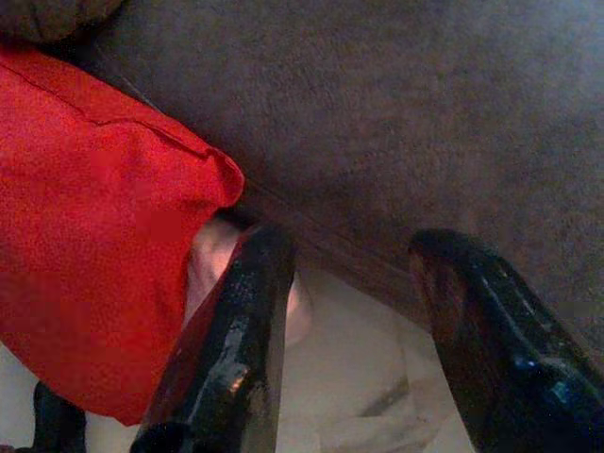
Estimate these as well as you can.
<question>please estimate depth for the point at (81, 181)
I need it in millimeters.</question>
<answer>Depth: 213 millimeters.</answer>
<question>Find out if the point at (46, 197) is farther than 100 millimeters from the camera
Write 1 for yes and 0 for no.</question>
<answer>1</answer>
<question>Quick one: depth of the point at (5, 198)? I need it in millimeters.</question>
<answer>Its depth is about 210 millimeters.</answer>
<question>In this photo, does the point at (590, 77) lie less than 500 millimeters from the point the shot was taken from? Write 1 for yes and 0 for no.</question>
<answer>1</answer>
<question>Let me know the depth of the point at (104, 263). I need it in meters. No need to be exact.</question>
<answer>Roughly 0.23 meters.</answer>
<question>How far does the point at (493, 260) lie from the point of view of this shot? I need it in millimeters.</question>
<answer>Approximately 75 millimeters.</answer>
